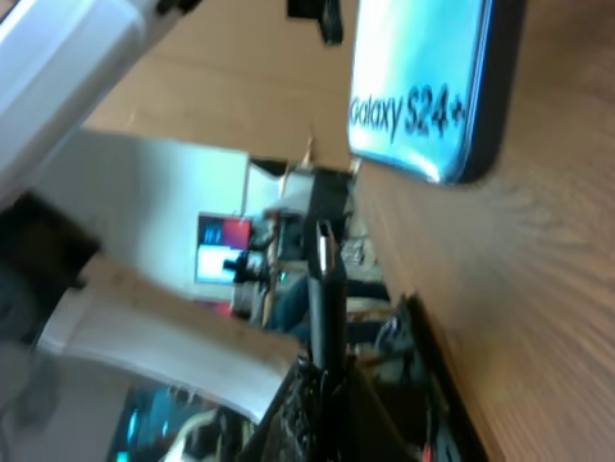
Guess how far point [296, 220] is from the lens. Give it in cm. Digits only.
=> 349.4
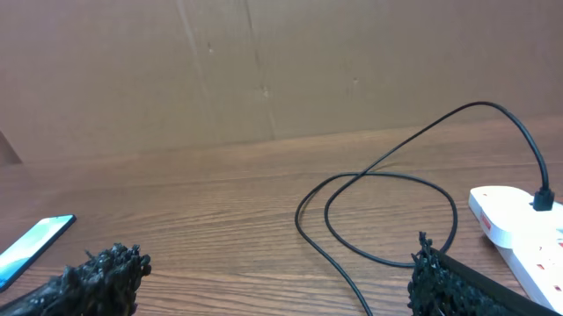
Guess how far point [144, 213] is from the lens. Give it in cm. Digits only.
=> 51.2
